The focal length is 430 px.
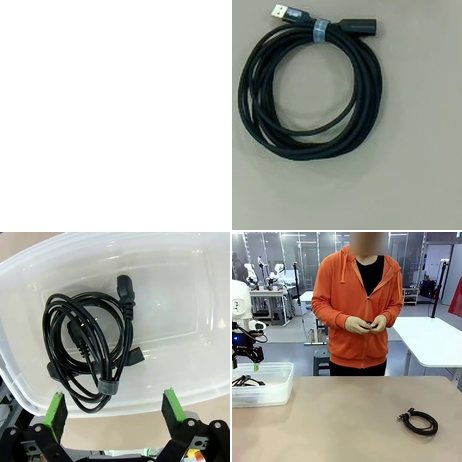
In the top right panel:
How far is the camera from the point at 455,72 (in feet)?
1.247

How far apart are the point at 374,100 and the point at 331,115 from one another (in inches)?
1.65

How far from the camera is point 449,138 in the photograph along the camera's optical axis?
1.226ft

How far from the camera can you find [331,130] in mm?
383

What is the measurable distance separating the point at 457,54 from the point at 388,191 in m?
0.138

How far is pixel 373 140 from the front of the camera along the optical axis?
14.90 inches

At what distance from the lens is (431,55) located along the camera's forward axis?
384 mm

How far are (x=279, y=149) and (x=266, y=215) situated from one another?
66 mm

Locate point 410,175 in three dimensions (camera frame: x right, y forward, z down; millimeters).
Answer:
(55, 372, 53)

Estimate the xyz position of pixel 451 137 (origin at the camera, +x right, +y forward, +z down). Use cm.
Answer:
(9.2, 37.3, 2.0)

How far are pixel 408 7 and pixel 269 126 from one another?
0.547ft

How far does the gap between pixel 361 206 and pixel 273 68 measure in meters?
0.145

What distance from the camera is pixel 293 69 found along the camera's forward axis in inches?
15.41

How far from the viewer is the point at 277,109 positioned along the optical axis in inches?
15.27

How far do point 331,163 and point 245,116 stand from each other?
85mm

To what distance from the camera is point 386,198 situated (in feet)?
1.219

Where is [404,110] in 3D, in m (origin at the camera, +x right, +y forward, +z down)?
(0.050, 0.380, -0.004)

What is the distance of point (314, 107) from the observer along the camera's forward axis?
386mm
